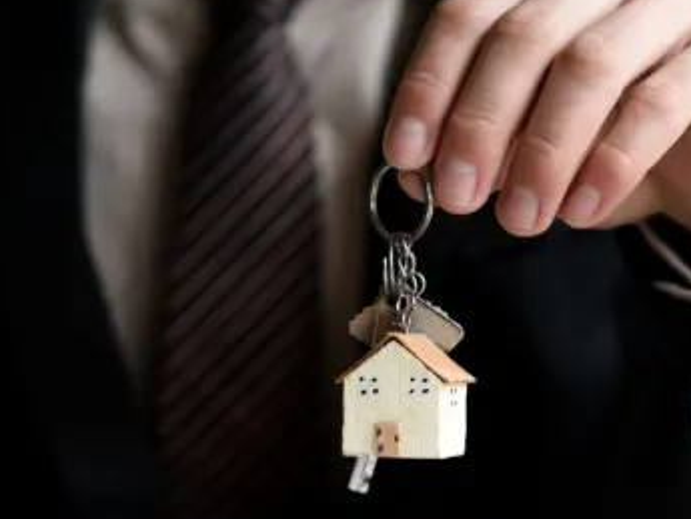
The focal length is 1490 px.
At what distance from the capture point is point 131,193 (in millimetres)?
716

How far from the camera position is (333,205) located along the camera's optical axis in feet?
2.32

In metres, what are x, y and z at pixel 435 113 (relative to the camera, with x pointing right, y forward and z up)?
(0.03, 0.53, 0.05)

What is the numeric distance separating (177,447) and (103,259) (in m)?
0.10

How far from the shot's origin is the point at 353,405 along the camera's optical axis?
20.5 inches

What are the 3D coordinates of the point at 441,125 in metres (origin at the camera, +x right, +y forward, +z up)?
(0.03, 0.53, 0.05)

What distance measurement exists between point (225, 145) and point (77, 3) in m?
0.10

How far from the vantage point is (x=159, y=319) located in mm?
717

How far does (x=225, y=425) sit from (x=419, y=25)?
216 mm

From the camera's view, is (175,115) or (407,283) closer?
(407,283)

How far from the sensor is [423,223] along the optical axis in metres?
0.56

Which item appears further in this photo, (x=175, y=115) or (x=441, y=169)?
(x=175, y=115)

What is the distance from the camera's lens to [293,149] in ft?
2.31

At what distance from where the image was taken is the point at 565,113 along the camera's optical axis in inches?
20.8

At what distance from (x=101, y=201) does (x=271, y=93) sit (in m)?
0.10

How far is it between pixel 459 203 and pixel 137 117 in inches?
9.4

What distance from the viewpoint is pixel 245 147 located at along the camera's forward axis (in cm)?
70

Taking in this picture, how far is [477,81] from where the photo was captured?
53cm

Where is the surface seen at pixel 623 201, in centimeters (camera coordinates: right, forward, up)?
(11, 61, 2)

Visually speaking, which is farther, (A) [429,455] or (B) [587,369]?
(B) [587,369]
